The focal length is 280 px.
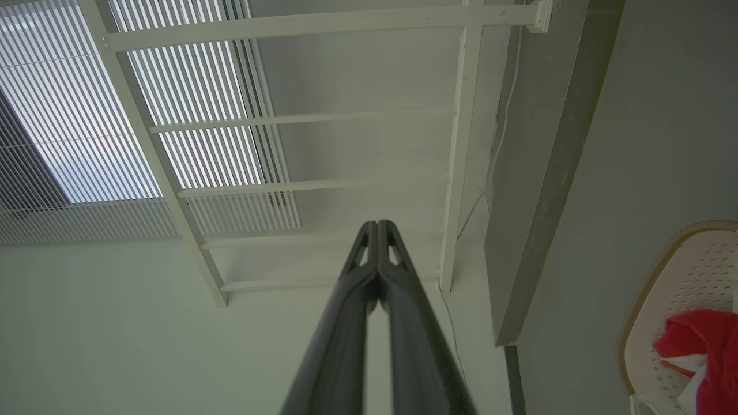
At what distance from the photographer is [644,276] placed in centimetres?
47.6

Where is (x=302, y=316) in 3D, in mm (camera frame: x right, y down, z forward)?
(-242, 409, 1033)

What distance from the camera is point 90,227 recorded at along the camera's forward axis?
3.909 feet

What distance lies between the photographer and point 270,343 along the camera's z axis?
1.003 meters

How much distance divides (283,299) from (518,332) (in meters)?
0.835

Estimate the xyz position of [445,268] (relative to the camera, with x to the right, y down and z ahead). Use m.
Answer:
(0.262, 0.217, 0.962)

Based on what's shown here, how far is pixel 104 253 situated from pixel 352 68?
128.4 cm

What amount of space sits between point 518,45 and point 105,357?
171.0cm

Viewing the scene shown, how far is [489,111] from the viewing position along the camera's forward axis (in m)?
0.909

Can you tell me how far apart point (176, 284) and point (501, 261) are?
1.213 m

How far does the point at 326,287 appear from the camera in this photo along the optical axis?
3.500ft

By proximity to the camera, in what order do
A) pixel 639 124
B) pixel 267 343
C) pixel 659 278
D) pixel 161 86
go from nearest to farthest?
pixel 659 278 → pixel 639 124 → pixel 161 86 → pixel 267 343

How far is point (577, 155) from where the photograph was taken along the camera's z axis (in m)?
0.612

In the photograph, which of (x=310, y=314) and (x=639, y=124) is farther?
(x=310, y=314)

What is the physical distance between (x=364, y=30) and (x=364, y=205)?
0.615 meters

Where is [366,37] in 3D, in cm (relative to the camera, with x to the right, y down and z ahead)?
(-0.6, -49.3, 82.3)

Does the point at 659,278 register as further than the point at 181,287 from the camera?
No

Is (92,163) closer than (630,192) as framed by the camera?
No

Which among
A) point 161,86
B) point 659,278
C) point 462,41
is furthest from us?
point 161,86

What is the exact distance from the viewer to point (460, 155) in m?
0.751

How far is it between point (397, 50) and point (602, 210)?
2.213ft

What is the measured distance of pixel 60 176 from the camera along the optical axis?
1072 mm

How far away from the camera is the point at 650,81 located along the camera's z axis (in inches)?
17.31
